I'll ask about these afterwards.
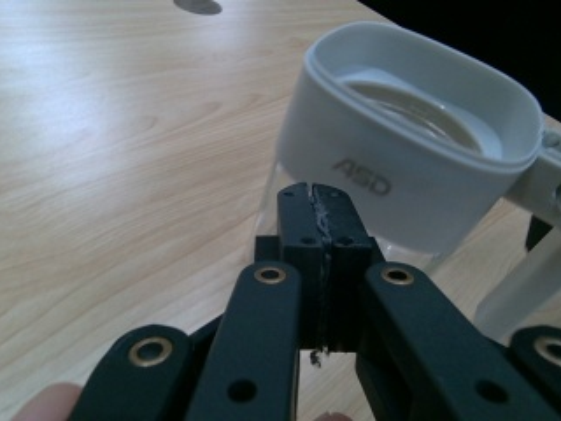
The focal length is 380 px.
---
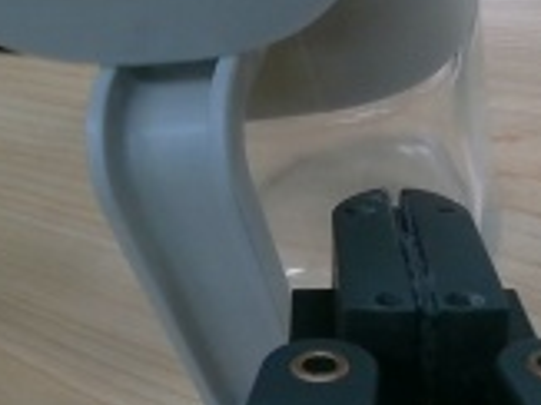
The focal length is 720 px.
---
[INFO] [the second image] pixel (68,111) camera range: 29 cm
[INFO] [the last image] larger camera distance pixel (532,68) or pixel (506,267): Pixel (532,68)
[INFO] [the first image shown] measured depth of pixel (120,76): 27 cm
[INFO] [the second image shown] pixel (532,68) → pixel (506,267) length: 9 cm
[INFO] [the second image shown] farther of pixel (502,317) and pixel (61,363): Pixel (61,363)
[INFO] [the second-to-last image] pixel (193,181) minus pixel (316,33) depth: -20 cm
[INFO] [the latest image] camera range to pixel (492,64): 24 cm
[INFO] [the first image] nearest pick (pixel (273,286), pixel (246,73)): Pixel (273,286)
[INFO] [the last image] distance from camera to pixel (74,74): 32 cm
